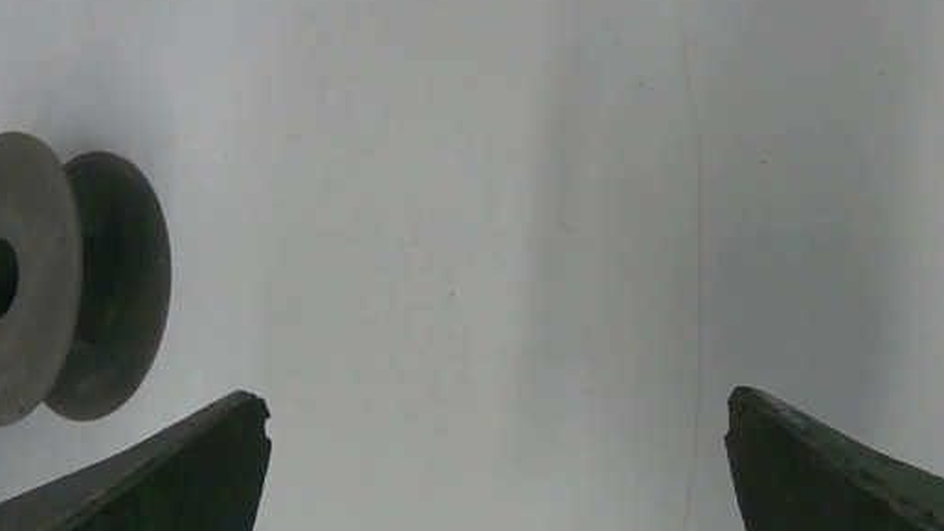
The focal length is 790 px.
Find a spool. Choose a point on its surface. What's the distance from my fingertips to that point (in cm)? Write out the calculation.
Where the fingertips would meet: pixel (495, 405), depth ~ 14.9 cm
Spool: pixel (52, 263), depth ~ 48.9 cm
Ahead = object depth - fingertip depth = 48.9 - 14.9 = 34.0 cm
Right of the fingertips ~ -27.7 cm
Down from the fingertips ~ -4.8 cm
Straight-line distance = sqrt(ahead**2 + right**2 + down**2) = sqrt(34.0**2 + (-27.7)**2 + (-4.8)**2) = 44.1 cm
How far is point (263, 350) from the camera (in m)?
0.483
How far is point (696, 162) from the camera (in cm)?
34.5
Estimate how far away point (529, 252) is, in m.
0.388
